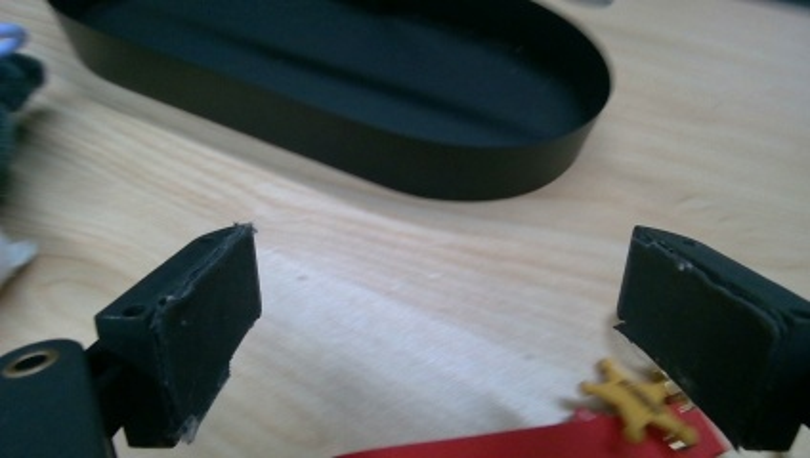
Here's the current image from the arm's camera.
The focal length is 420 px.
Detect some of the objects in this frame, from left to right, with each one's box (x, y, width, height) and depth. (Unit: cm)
1. black oval tray: [50, 0, 559, 200]; 21.9 cm
2. yellow star-shaped toy: [581, 359, 118, 88]; 11.6 cm

